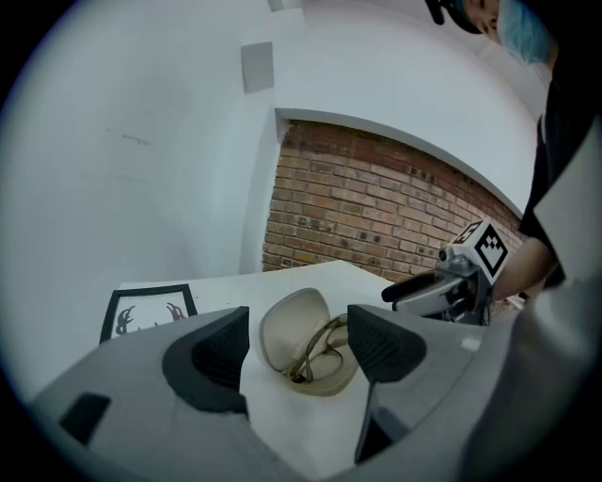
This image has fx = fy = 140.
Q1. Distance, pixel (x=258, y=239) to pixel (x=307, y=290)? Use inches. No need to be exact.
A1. About 21 in

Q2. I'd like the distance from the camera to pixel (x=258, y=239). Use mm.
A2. About 710 mm

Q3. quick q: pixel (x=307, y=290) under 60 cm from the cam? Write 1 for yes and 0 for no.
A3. 1

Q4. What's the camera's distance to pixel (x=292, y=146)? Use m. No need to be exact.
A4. About 0.67 m

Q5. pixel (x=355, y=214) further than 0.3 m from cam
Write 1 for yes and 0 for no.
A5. 1

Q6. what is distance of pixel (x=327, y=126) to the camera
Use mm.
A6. About 633 mm

